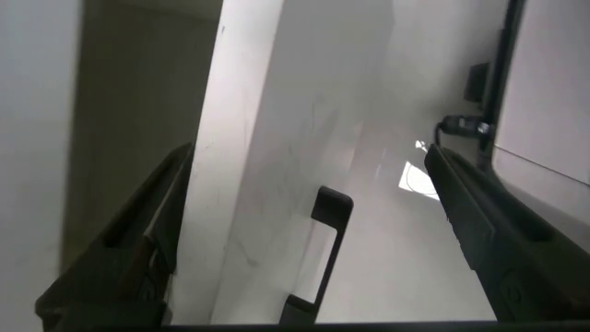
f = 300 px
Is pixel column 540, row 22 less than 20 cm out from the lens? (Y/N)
N
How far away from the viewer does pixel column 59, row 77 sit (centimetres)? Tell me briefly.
11.0 cm from the camera.
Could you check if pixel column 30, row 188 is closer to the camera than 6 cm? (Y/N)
N
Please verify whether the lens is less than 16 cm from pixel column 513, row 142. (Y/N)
N
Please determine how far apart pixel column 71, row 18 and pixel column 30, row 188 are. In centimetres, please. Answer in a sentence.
That's roughly 6.4 cm.
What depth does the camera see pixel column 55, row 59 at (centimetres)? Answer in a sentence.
I'd say 10.8 cm.
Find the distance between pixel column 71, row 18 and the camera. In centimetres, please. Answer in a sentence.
The depth is 10.9 cm.
